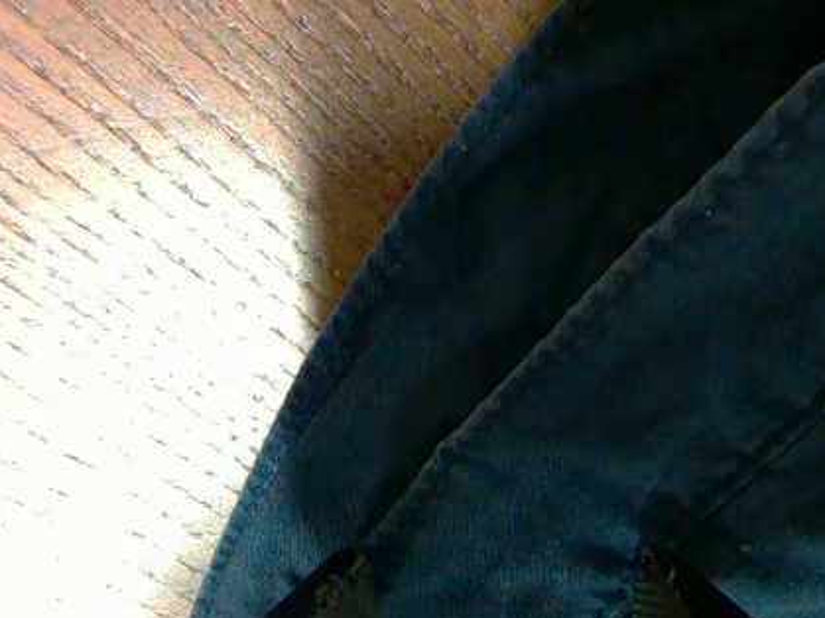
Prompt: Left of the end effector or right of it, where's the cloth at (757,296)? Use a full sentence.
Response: Compared with the jaws, the cloth at (757,296) is off to the right.

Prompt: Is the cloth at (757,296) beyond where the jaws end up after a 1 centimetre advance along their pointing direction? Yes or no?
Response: yes

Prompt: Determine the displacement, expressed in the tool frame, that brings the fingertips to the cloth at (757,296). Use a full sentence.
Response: It's 4.2 cm to the right, 3.5 cm up and 2.6 cm forward in the gripper's frame.

